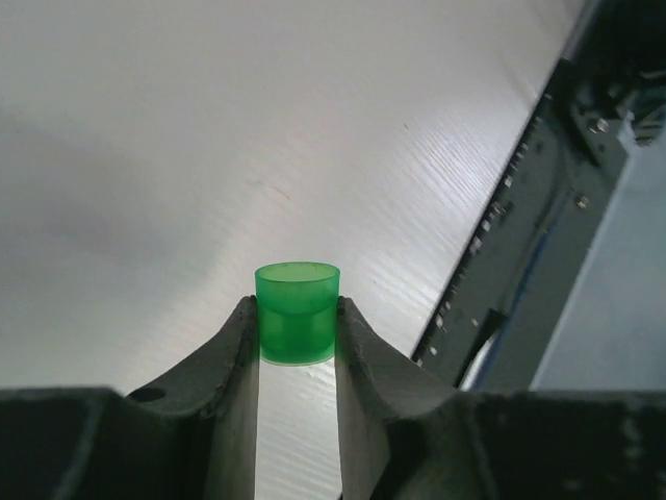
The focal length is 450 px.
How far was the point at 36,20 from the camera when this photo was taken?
136 millimetres

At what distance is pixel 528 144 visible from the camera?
0.296m

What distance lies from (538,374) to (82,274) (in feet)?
1.033

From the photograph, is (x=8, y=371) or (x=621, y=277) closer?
(x=8, y=371)

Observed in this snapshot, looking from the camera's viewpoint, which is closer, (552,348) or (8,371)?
(8,371)

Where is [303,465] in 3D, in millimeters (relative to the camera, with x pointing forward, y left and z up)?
(225, 15, -109)

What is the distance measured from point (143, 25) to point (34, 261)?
91 millimetres

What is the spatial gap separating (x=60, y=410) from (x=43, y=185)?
13.9cm

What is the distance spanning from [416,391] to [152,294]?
0.415 ft

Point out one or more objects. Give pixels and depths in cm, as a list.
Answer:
- green cap (298,310): 13.3 cm
- desk (69,186): 14.8 cm

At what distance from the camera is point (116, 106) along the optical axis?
153 millimetres

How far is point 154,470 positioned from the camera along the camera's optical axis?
4.6 cm

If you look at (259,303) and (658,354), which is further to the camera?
(658,354)

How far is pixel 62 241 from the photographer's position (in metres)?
0.148

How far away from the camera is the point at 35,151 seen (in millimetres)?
140

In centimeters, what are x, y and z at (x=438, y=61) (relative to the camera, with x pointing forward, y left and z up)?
(24.2, -5.6, 10.0)

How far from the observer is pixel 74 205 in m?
0.149

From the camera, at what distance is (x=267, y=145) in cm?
19.0
